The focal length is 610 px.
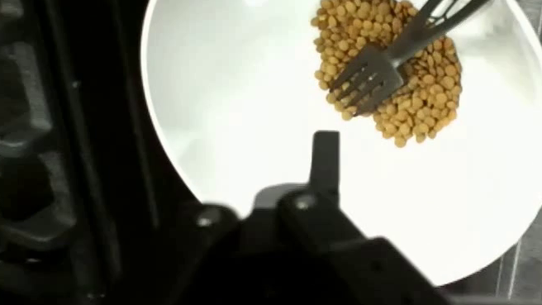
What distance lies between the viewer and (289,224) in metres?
0.111

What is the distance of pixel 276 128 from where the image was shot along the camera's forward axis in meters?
0.315

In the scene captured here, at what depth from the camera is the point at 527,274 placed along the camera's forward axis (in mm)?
324

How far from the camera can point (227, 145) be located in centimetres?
31.0

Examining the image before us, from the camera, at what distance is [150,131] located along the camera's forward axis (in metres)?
0.348

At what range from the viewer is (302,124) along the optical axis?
0.315 metres

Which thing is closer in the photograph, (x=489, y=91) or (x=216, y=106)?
(x=489, y=91)

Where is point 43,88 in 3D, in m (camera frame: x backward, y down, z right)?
(-0.288, -0.029, -0.102)

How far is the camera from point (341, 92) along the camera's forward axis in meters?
0.294

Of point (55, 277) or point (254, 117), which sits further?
point (55, 277)

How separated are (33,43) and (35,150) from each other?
5.1cm

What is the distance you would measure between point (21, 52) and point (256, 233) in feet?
0.659

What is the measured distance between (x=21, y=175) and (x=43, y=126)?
0.414ft

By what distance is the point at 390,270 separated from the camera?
0.306 ft

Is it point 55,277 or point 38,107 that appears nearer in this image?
point 38,107

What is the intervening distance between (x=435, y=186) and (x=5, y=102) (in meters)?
0.272

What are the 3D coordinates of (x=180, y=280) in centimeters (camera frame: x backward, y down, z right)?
(-10.3, 2.1, -1.4)
